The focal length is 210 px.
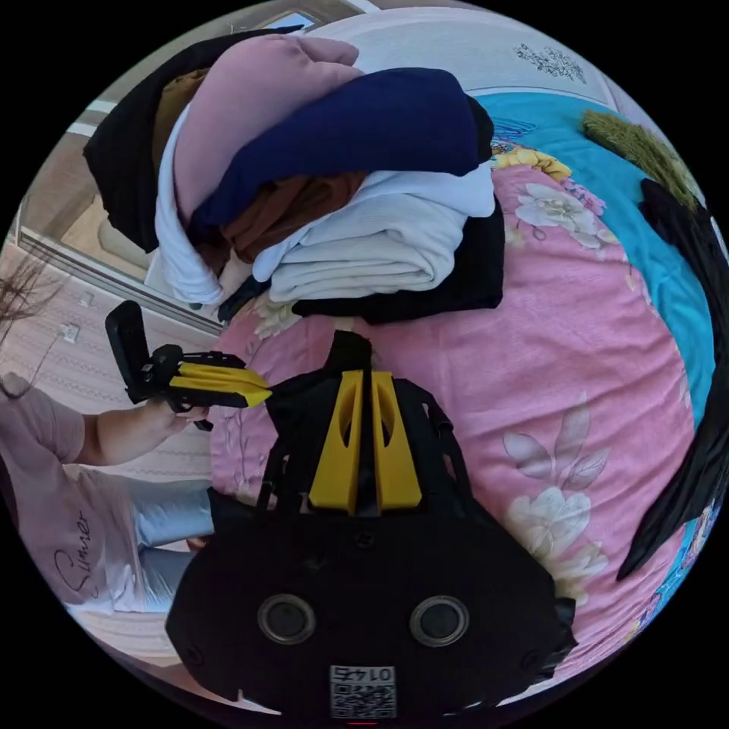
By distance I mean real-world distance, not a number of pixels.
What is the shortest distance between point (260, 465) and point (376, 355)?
0.854 feet

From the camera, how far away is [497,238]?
0.170 metres

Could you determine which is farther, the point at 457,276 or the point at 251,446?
the point at 251,446

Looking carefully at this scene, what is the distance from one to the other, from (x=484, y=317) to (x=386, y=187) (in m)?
0.151

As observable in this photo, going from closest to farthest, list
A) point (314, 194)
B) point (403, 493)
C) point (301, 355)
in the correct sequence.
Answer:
point (403, 493) → point (314, 194) → point (301, 355)

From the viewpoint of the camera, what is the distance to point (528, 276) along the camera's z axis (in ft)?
0.554

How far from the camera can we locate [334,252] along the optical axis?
0.222m

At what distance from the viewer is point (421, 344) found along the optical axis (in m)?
0.220

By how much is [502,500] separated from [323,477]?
0.178 meters

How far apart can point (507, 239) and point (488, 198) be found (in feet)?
0.206

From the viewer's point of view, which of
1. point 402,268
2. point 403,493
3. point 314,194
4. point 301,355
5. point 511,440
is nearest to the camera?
point 403,493

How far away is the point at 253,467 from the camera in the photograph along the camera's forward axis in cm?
31.7

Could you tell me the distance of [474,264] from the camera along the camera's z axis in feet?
0.580

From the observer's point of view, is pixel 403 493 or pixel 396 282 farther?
pixel 396 282

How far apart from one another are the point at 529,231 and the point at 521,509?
0.292 metres

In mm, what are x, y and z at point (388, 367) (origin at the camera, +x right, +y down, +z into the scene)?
(24, -5, 235)

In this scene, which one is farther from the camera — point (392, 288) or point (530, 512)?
point (392, 288)

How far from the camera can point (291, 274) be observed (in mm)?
270

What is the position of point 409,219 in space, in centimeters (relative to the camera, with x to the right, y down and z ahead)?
(3.7, -13.0, 15.3)

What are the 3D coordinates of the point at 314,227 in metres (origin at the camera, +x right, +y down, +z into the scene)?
(-0.061, -0.169, 0.212)

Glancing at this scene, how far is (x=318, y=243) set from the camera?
0.228 meters

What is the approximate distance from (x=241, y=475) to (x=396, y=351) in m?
0.363

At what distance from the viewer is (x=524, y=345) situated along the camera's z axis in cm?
16.4
